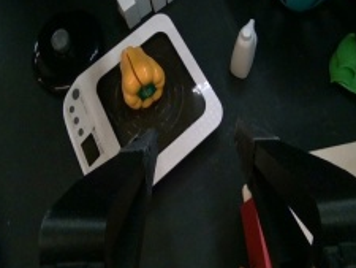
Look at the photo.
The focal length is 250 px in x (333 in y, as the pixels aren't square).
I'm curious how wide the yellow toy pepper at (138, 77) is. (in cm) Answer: ~5.0 cm
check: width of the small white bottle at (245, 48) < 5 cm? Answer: yes
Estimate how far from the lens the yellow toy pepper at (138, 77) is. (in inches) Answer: ~11.3 in
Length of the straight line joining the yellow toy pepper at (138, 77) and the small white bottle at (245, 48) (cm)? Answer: ~13.5 cm
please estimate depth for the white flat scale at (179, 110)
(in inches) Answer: ~12.5 in
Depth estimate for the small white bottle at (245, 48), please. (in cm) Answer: ~31.1 cm
